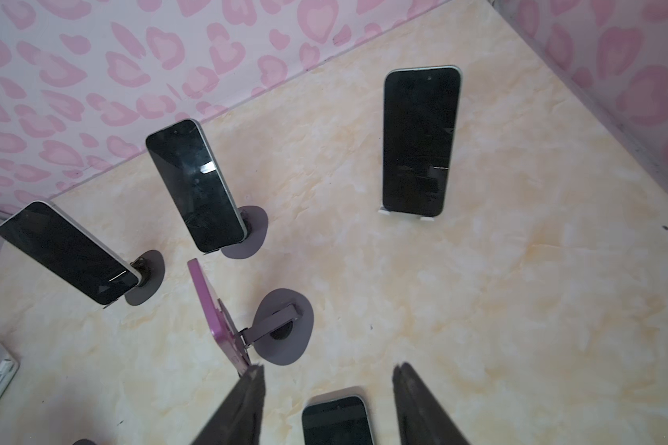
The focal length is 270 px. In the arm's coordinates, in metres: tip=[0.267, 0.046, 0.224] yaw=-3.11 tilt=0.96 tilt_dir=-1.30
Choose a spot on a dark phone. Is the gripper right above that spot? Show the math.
Dark phone: at (38, 230)
Where the gripper would land: (392, 369)
Error right in the image ≈ -0.389 m
Error up in the image ≈ 0.146 m
Image right, in the arm's axes = (cos(yaw), sin(yaw)) = (cos(-3.11), sin(-3.11)) = (-1.000, -0.032)
Image up, in the arm's axes = (-sin(yaw), cos(yaw)) = (0.032, -1.000)
Move = error right × image right + error up × image up = -0.389 × (-1.000, -0.032) + 0.146 × (0.032, -1.000) = (0.394, -0.134) m
Goal = tip + move = (0.267, 0.046) + (0.394, -0.134) = (0.661, -0.088) m
Distance to move = √(0.394² + (-0.134)²) = 0.416 m
Lined up (within 0.02 m)? 0.416 ≥ 0.02, so no
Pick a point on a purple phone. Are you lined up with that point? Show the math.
Purple phone: at (226, 337)
Where the gripper would land: (392, 369)
Error right in the image ≈ -0.098 m
Error up in the image ≈ 0.022 m
Image right, in the arm's axes = (cos(yaw), sin(yaw)) = (cos(-3.11), sin(-3.11)) = (-1.000, -0.032)
Image up, in the arm's axes = (-sin(yaw), cos(yaw)) = (0.032, -1.000)
Move = error right × image right + error up × image up = -0.098 × (-1.000, -0.032) + 0.022 × (0.032, -1.000) = (0.099, -0.019) m
Goal = tip + move = (0.267, 0.046) + (0.099, -0.019) = (0.366, 0.027) m
Distance to move = √(0.099² + (-0.019)²) = 0.101 m
Lined up (within 0.02 m)? 0.101 ≥ 0.02, so no
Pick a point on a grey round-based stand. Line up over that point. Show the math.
Grey round-based stand: at (253, 213)
Where the gripper would land: (392, 369)
Error right in the image ≈ -0.190 m
Error up in the image ≈ 0.206 m
Image right, in the arm's axes = (cos(yaw), sin(yaw)) = (cos(-3.11), sin(-3.11)) = (-1.000, -0.032)
Image up, in the arm's axes = (-sin(yaw), cos(yaw)) = (0.032, -1.000)
Move = error right × image right + error up × image up = -0.190 × (-1.000, -0.032) + 0.206 × (0.032, -1.000) = (0.197, -0.200) m
Goal = tip + move = (0.267, 0.046) + (0.197, -0.200) = (0.464, -0.154) m
Distance to move = √(0.197² + (-0.200)²) = 0.281 m
Lined up before the move (within 0.02 m)? 0.281 ≥ 0.02, so no
